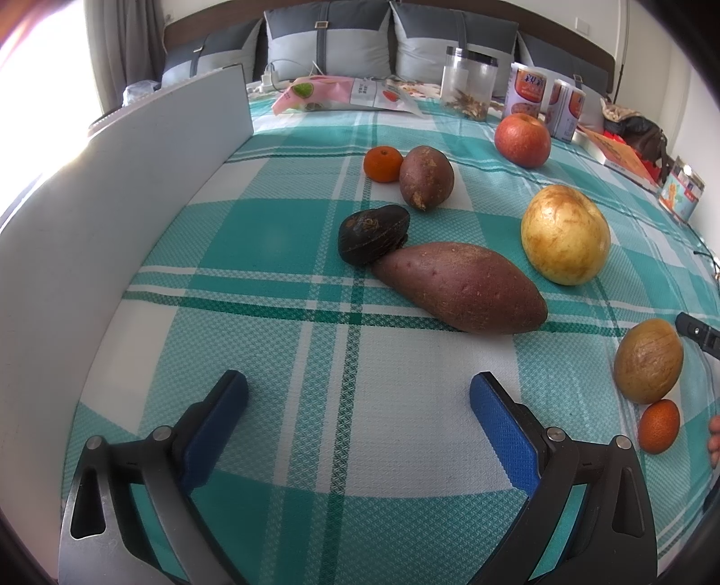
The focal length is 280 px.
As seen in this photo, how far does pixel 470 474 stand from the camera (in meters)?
0.09

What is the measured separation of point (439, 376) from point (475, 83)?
44.5cm

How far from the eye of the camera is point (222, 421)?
83mm

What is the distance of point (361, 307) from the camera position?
13.6 centimetres

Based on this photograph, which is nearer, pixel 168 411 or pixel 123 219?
pixel 168 411

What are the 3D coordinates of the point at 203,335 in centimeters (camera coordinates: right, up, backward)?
(-7.8, -1.9, -12.5)

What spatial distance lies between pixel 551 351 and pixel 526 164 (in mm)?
227

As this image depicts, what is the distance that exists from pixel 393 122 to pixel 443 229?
0.721ft

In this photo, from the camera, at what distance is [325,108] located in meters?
0.34

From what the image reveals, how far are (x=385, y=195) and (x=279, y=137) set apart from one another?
178mm

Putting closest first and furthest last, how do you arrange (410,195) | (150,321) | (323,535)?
(323,535)
(150,321)
(410,195)

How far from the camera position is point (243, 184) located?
8.28 inches

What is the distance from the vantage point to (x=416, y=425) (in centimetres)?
10.2

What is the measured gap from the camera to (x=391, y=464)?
0.09 metres

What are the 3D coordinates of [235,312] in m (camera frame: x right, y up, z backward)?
(-0.063, -0.007, -0.133)

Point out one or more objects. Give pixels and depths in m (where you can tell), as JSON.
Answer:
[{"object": "checked cloth", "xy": [270, 234], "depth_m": 0.169}, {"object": "tan fruit", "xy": [648, 367]}, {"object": "snack bag", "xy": [333, 92], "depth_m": 0.313}, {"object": "long sweet potato", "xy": [464, 288], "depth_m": 0.108}, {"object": "white board", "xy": [90, 216]}, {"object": "dark fruit", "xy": [372, 234], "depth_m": 0.134}]

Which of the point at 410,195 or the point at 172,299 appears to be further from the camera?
the point at 410,195

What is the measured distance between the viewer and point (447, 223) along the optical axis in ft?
0.57
